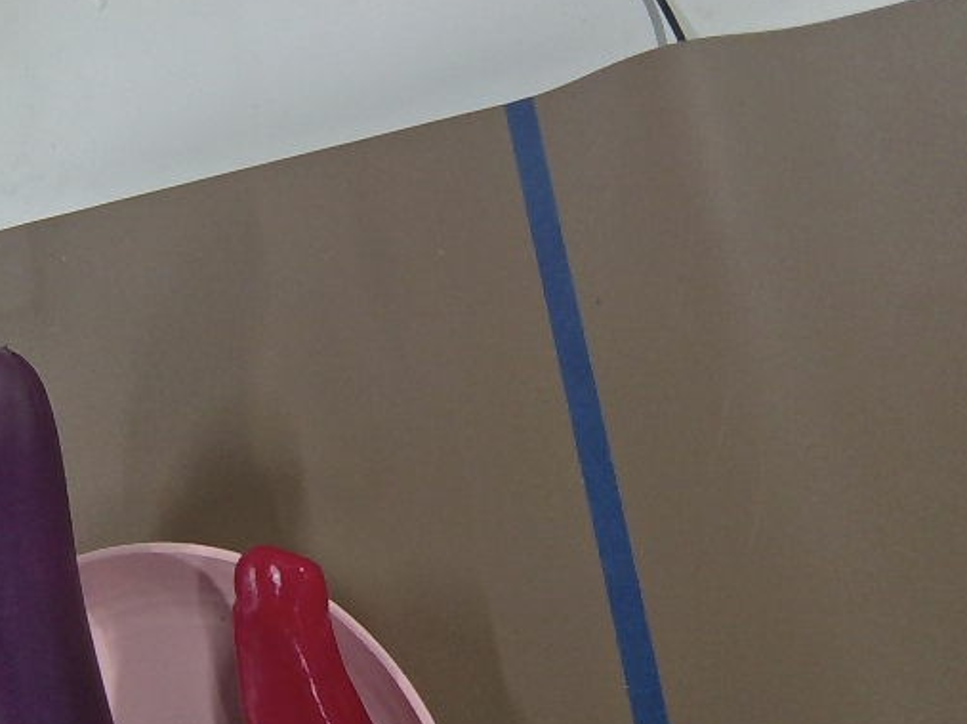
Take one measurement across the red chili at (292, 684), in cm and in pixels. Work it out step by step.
True size ≈ 3.1 cm
Edge pixels: (240, 693), (347, 675)
Size in the image = √((347 - 240)² + (693 - 675)²) = 109 px
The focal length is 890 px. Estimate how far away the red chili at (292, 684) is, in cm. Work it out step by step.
Distance from the camera = focal length · true size / size in the image = 890 · 3.1 / 109 = 25.3 cm
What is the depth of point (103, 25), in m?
0.475
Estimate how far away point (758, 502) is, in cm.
27.2
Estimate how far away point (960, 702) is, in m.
0.252
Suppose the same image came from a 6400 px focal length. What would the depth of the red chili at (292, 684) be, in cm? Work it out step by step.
Distance from the camera = focal length · true size / size in the image = 6400 · 3.1 / 109 = 182.0 cm
